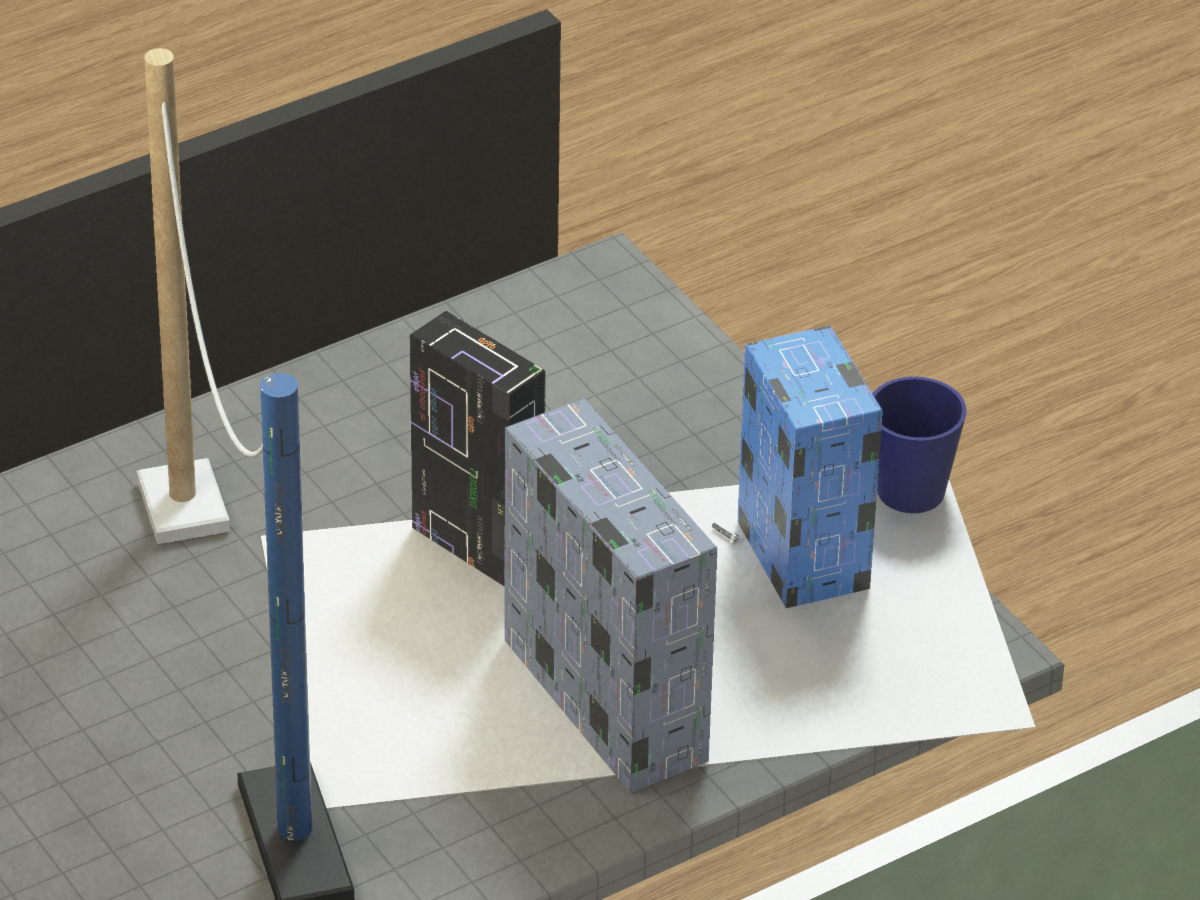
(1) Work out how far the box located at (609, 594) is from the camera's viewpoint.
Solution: 10.7 feet.
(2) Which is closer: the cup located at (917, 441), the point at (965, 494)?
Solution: The cup located at (917, 441).
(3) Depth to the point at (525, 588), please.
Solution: 11.1 feet.
